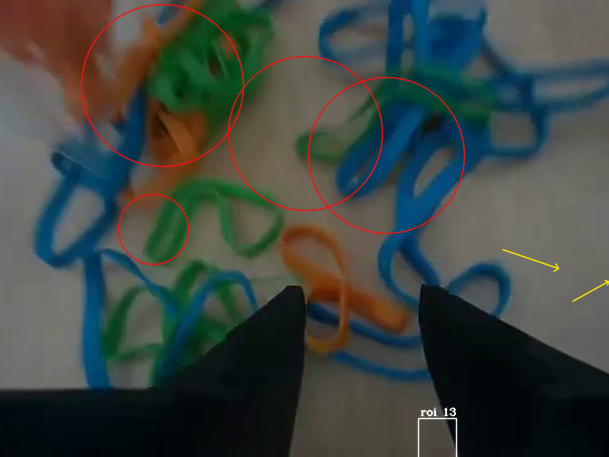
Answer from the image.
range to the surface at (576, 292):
5in
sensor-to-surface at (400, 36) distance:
7in
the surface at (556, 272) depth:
5in
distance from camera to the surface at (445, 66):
6in
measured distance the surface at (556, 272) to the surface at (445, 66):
3in
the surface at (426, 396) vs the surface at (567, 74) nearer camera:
the surface at (426, 396)
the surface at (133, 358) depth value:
6in
